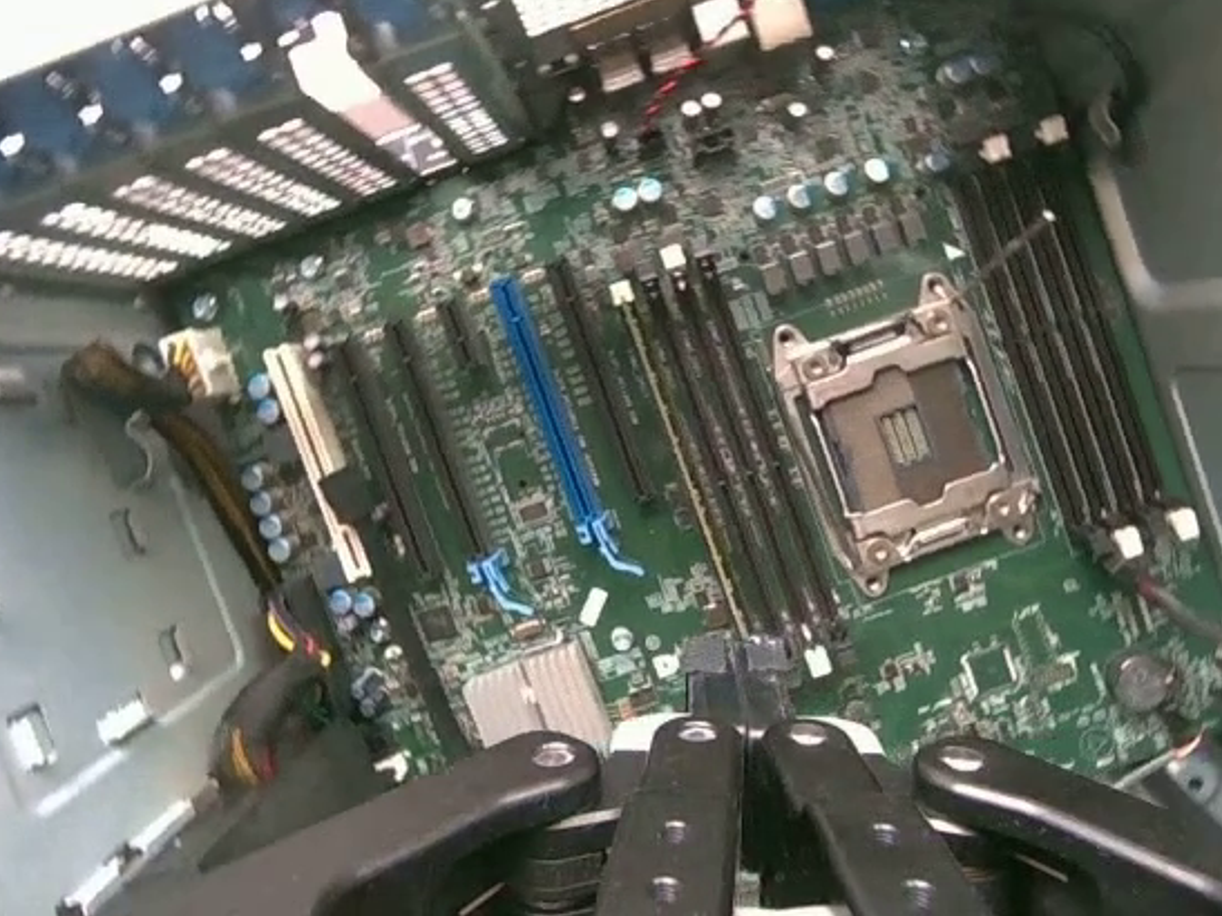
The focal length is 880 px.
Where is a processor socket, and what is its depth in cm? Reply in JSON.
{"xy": [899, 414], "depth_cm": 31.7}
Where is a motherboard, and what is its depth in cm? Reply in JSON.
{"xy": [765, 360], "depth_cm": 31.8}
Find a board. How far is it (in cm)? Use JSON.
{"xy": [993, 637], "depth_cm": 32.2}
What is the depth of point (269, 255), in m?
0.318
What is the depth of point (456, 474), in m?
0.311
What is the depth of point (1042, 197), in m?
0.313
